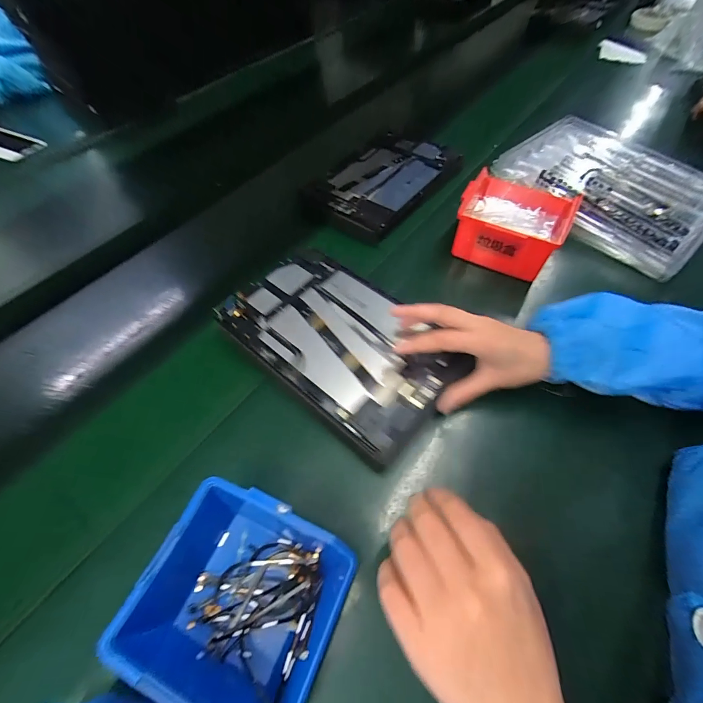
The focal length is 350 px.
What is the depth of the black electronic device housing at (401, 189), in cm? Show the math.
Endpoints: (337, 227), (433, 143)
True size ≈ 20.5 cm
Apparent size = √((433 − 337)² + (227 − 143)²) = 128 px
Distance from the camera = focal length × true size / apparent size = 350 × 20.5 / 128 = 56.1 cm
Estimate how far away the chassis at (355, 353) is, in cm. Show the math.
Endpoints: (251, 282), (421, 428)
True size ≈ 24.6 cm
Apparent size = √((421 − 251)² + (428 − 282)²) = 224 px
Distance from the camera = focal length × true size / apparent size = 350 × 24.6 / 224 = 38.4 cm
